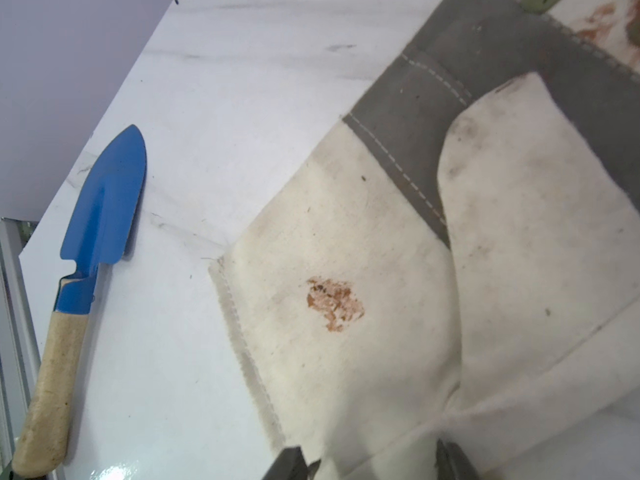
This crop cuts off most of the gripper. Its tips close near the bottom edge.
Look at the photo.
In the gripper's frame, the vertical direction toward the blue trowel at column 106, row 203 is up.
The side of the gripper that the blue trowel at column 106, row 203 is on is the left.
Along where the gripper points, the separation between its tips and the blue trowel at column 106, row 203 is 151 mm.
